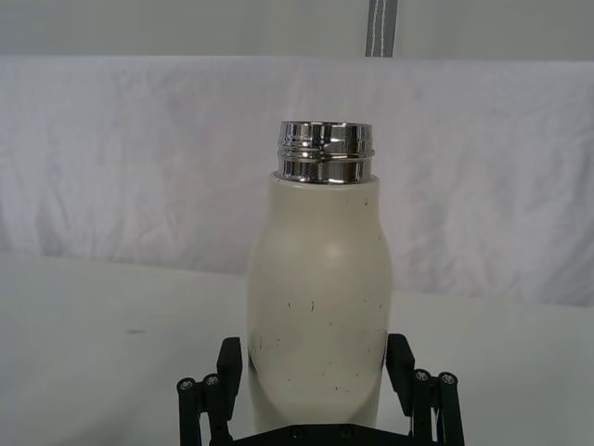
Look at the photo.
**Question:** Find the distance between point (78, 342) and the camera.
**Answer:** Approximately 37.5 cm

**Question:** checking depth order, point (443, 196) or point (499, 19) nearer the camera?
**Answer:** Point (443, 196)

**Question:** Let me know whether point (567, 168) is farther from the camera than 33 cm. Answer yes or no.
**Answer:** Yes

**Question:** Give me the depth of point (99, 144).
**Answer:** Approximately 58.1 cm

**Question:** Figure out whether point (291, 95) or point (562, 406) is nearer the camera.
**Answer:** Point (562, 406)

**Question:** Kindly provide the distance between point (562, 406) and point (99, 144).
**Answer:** Approximately 67.2 cm

